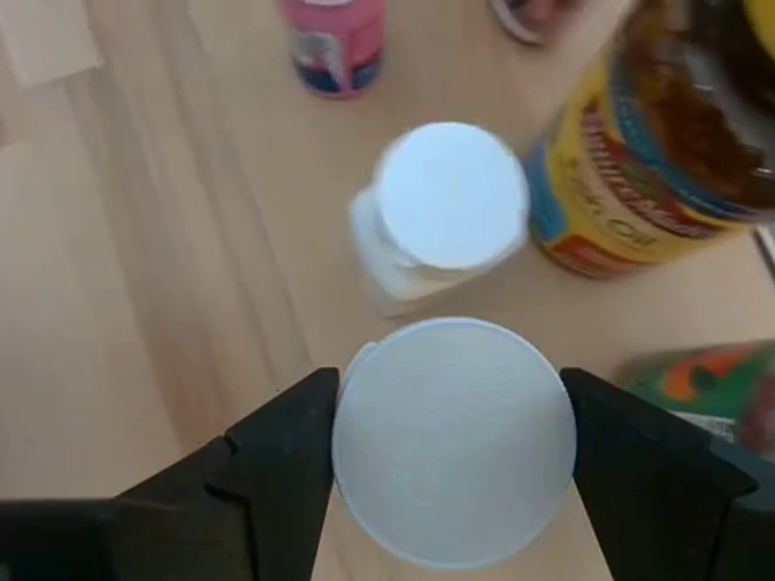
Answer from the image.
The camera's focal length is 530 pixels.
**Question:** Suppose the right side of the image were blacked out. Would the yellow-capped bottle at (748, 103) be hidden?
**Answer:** Yes.

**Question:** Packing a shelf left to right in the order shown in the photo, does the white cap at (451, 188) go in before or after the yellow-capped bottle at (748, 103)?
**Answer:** Before.

